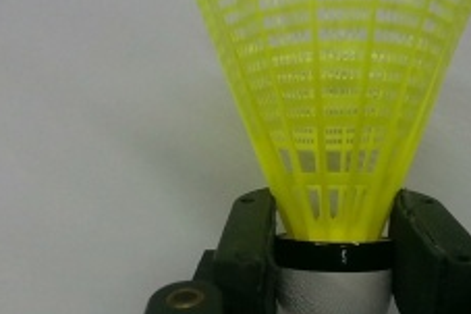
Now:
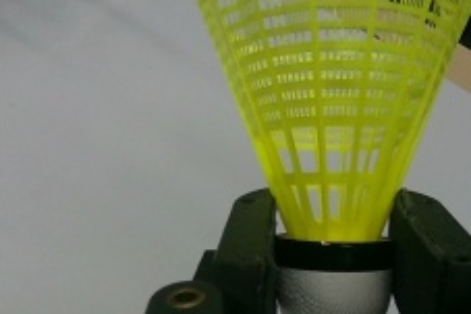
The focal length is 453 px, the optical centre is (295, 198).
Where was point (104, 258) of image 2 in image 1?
[82, 73]
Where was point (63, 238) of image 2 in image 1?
[8, 39]
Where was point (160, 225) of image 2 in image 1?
[182, 18]
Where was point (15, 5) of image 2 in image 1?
out of view
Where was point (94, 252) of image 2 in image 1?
[64, 62]
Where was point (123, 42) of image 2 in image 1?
out of view
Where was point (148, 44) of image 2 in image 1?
out of view
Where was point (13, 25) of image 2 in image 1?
out of view
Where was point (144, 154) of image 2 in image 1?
out of view
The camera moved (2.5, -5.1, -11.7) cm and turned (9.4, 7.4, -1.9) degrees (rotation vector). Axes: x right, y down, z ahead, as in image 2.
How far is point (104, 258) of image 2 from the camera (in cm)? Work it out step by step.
Same point in image 1: (82, 73)
Lens distortion: small
Without the rotation = (82, 73) rotated by (-9.4, -7.4, 1.9) degrees = (18, 136)
Disparity in y = 136 - 258 = -122 px
Pixels from centre = 136 - 198 = -62 px
Depth = (focal length · move down - pixels from centre · move ahead) / disparity = (453 · (-5.1) - (-62) · (-11.7)) / (-122) = (-2310.3 - 725.4) / (-122) = -3035.7 / (-122) = 24.9 cm
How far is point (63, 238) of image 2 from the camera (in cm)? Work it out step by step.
Same point in image 1: (8, 39)
Lens distortion: small
Without the rotation = (8, 39) rotated by (-9.4, -7.4, 1.9) degrees = (-61, 97)
Disparity in y = 97 - 238 = -141 px
Pixels from centre = 97 - 198 = -101 px
Depth = (focal length · move down - pixels from centre · move ahead) / disparity = (453 · (-5.1) - (-101) · (-11.7)) / (-141) = (-2310.3 - 1181.7) / (-141) = -3492 / (-141) = 24.8 cm
